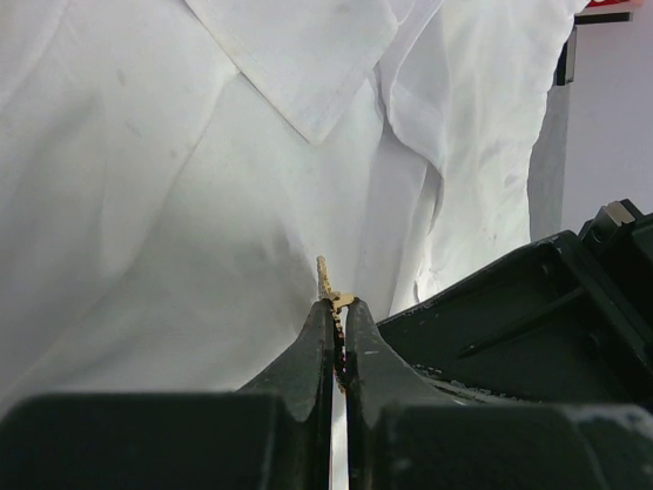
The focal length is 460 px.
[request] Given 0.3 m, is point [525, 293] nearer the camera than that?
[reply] Yes.
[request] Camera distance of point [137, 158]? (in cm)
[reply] Approximately 11.9 cm.
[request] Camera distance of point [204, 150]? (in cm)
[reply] Approximately 13.7 cm.
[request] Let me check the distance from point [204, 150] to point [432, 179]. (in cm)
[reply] Approximately 16.5 cm.
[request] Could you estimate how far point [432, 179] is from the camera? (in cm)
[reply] Approximately 26.9 cm.
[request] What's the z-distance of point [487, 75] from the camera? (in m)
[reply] Approximately 0.337 m.
